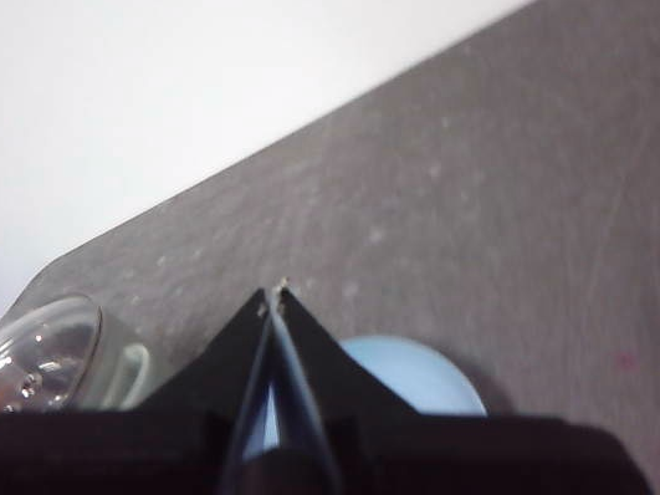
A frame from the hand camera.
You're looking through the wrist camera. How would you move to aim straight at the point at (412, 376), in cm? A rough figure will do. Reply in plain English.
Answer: Approximately 9 centimeters right and 17 centimeters down.
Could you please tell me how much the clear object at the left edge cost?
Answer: I'm afraid the photo can't show what the clear object cost.
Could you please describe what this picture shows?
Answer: A dark gripper reaches over a worn grey-brown surface with a rounded light blue object partly behind it, a clear, shiny object with a handle-like loop at the left, and a white area beyond the surface.
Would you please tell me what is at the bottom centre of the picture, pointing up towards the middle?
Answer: It is a dark, pointed pair of gripper fingers, most likely the camera's own gripper.
